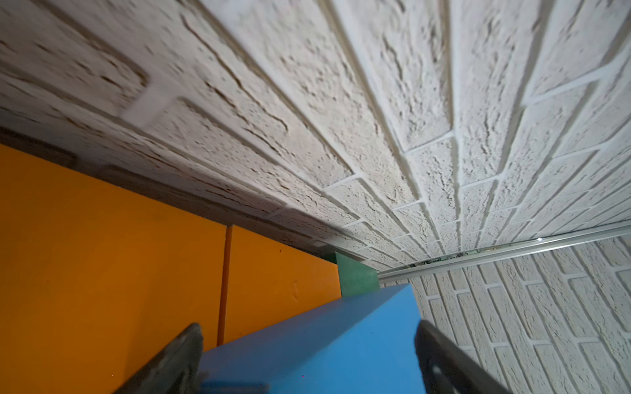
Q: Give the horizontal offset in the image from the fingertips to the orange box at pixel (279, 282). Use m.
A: left 0.038 m
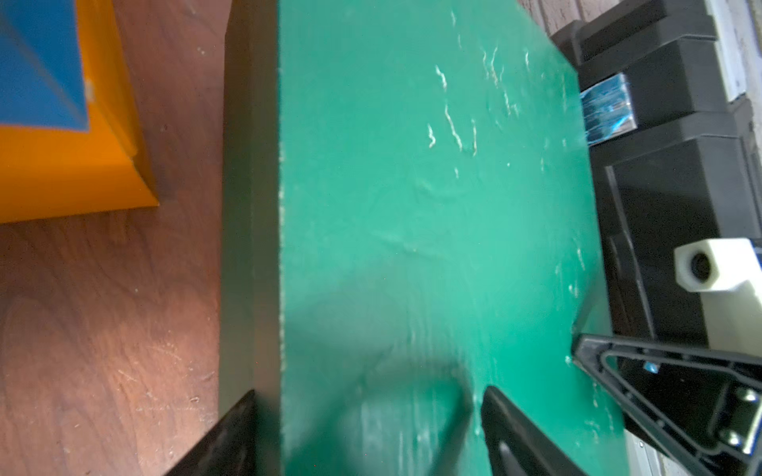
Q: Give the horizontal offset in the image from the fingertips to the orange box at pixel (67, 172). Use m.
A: left 0.108 m
